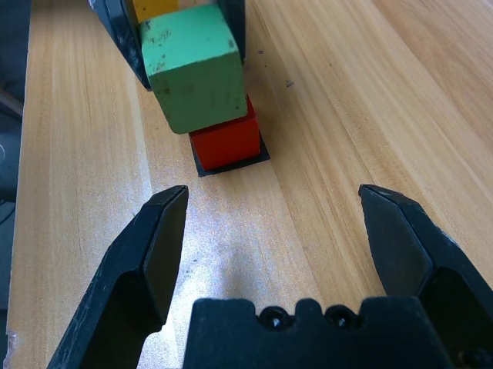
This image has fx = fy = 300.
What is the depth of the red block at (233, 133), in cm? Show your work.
Actual span: about 4.0 cm
Edge pixels: (194, 149), (258, 124)
Span in pixels = sqrt((258 - 194)^2 + (149 - 124)^2) = 69 px
Depth = focal length * actual span / span in pixels = 300 * 4.0 / 69 = 17.4 cm
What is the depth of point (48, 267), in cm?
17.8
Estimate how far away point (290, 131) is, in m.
0.213
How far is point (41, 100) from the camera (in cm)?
24.1
